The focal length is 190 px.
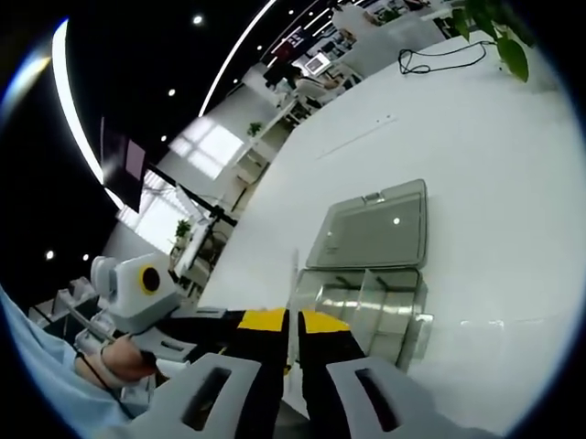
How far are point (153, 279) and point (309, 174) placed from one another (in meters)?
0.480

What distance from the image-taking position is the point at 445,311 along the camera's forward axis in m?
0.126

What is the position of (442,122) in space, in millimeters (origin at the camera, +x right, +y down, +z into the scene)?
(269, -184, 235)

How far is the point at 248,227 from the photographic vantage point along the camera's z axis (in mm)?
698

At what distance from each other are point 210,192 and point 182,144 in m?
1.568

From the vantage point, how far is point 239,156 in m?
4.741

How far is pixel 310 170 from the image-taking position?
55.4cm

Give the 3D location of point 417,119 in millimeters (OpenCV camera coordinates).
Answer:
(254, -215, 296)

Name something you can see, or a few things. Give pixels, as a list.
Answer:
- clear divider (294,301)

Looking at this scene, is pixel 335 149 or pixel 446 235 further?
pixel 335 149

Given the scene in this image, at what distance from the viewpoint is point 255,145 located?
3588 mm

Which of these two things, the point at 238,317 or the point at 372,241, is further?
the point at 372,241

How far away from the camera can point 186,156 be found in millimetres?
4218

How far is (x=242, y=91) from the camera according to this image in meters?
4.942

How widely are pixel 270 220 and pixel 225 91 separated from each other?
235.66 inches

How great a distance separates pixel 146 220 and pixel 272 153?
3.351 m

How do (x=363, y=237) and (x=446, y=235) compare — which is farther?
(x=363, y=237)

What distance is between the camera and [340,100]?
2.668 feet
